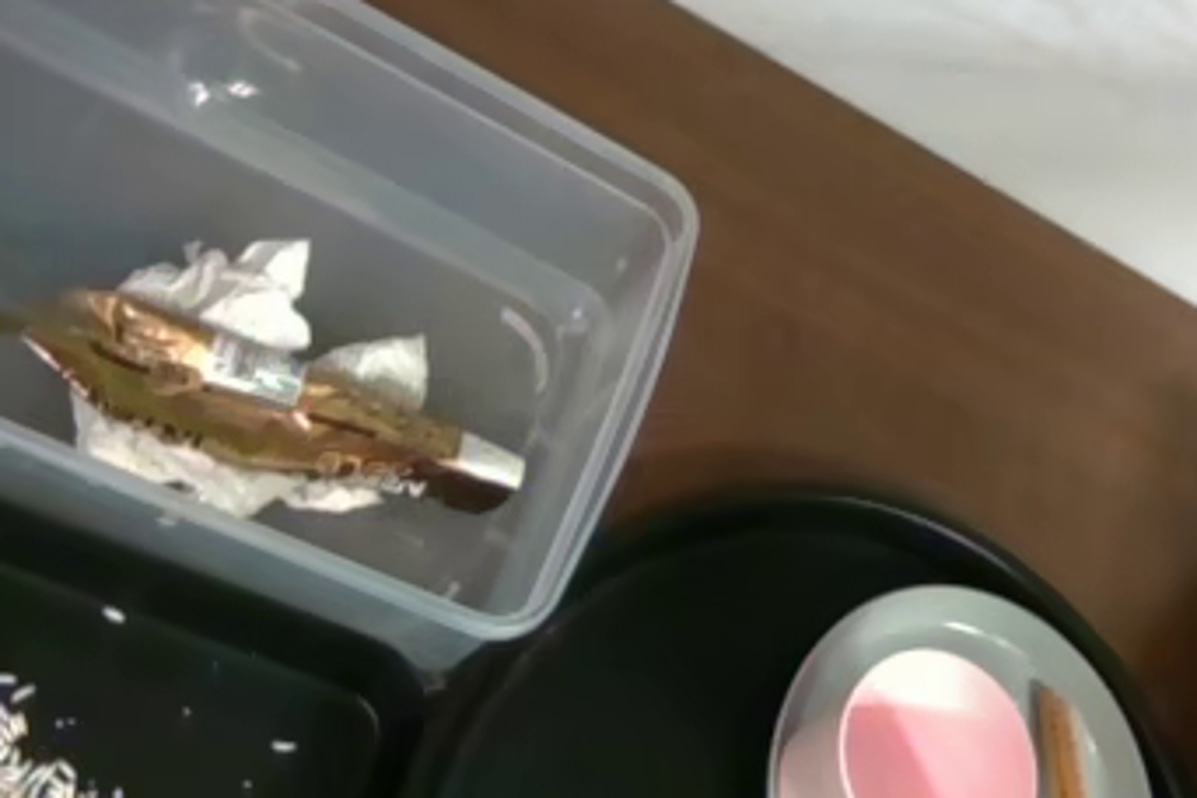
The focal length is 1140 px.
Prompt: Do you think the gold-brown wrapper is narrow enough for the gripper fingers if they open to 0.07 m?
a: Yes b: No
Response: a

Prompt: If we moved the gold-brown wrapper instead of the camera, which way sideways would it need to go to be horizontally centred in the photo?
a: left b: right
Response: b

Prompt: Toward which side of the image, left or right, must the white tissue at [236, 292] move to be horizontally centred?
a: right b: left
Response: a

